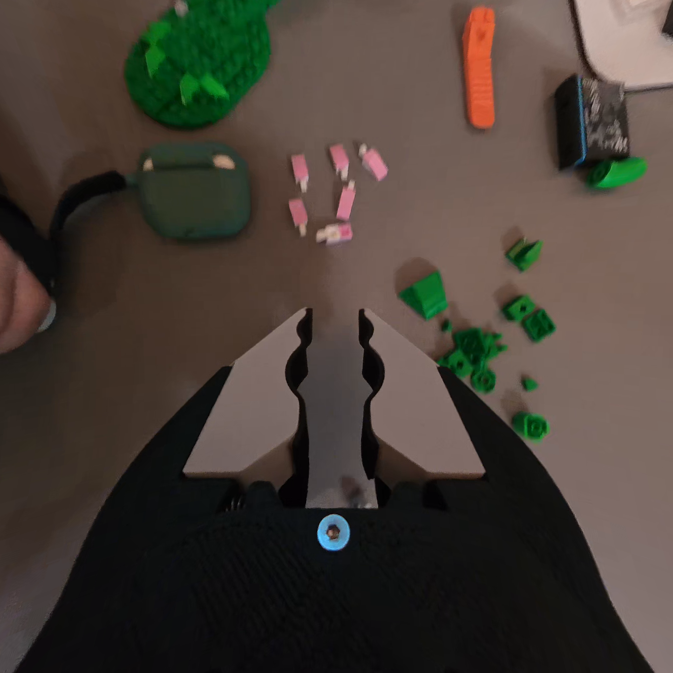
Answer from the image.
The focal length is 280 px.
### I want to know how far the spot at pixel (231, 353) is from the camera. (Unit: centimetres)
Approximately 17.2 centimetres.

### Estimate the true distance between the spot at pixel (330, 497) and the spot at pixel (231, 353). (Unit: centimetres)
Just about 10.7 centimetres.

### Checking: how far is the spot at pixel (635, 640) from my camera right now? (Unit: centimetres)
I'd estimate 18.3 centimetres.

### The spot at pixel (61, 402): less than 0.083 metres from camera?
no

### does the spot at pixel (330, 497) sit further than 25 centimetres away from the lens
no

